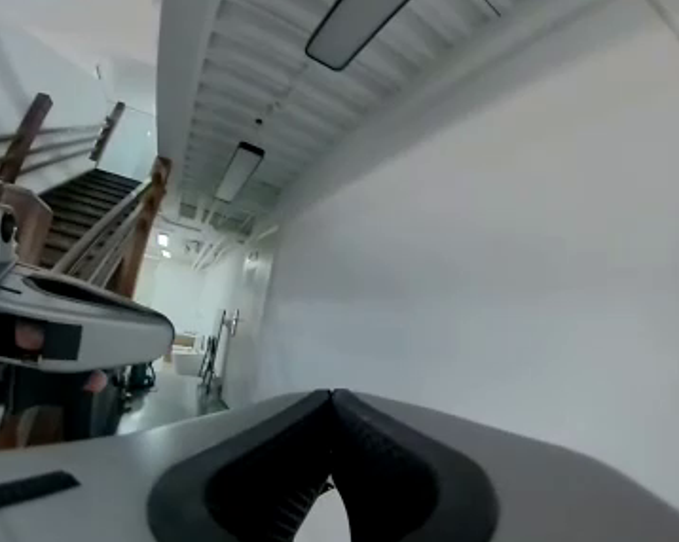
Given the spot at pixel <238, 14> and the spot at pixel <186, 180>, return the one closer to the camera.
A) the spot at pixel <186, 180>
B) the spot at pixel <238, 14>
B)
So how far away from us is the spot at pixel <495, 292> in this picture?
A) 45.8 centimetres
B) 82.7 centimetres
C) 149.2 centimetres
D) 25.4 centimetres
B)
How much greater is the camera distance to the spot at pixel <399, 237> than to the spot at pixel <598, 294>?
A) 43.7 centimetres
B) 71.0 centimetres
B)
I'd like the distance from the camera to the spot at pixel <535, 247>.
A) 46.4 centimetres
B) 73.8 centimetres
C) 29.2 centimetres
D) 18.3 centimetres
B)
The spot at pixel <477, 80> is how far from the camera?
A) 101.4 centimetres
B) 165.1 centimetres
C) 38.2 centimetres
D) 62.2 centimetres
A)
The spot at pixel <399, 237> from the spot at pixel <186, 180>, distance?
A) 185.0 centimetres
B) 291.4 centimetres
B)
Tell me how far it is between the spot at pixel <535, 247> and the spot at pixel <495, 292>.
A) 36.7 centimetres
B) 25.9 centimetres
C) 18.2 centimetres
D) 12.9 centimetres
C)
